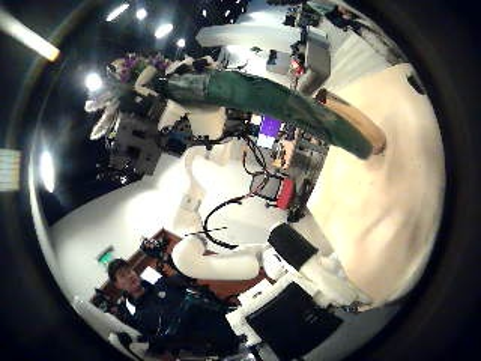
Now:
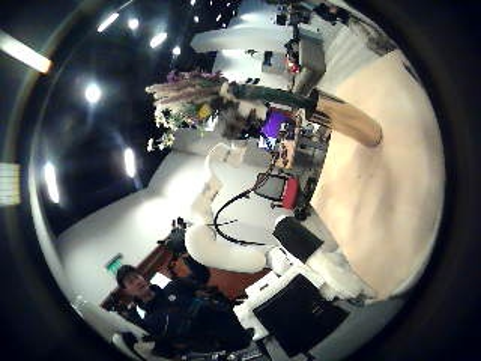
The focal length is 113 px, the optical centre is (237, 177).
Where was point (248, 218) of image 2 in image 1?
[242, 216]
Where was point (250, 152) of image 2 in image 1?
[248, 150]
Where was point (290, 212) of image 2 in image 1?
[285, 214]
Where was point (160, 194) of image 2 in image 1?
[154, 186]
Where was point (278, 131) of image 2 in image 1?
[277, 131]
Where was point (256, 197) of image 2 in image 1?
[251, 195]
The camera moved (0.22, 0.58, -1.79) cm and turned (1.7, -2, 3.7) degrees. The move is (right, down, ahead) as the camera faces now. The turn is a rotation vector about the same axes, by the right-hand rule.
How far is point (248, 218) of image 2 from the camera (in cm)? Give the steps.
Match in image 1: (242, 216)
Lens distortion: small
Corrected for the turn = (242, 216) rotated by (-1.7, 2, -3.7) degrees = (249, 219)
Shift in x = 249 - 248 = 1 px, too small to triangulate
Depth ≈ 201.8 cm
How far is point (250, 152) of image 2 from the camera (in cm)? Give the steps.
Match in image 1: (248, 150)
Lens distortion: small
Corrected for the turn = (248, 150) rotated by (-1.7, 2, -3.7) degrees = (250, 153)
Shift in y = 153 - 152 = 1 px, too small to triangulate
Depth ≈ 251.6 cm
